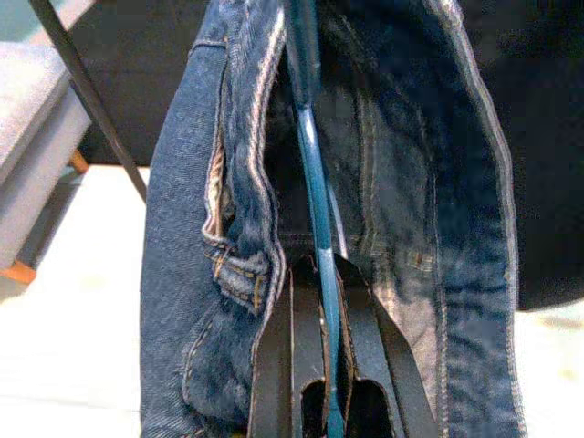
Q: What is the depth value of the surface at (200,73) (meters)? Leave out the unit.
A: 0.16
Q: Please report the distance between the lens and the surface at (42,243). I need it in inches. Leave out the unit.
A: 36
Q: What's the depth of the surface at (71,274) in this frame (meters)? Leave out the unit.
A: 0.89
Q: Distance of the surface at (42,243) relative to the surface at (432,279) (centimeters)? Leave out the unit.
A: 104
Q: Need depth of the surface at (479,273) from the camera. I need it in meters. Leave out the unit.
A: 0.13
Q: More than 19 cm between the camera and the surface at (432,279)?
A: Nope
